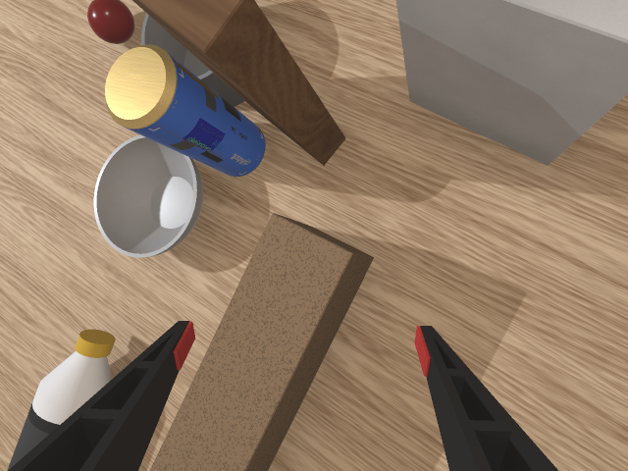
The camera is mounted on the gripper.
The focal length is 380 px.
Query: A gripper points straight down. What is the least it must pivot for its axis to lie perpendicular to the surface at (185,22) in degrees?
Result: 0
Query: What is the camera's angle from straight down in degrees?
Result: 18
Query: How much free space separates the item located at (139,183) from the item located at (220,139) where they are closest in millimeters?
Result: 5
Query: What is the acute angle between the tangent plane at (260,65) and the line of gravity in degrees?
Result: 0
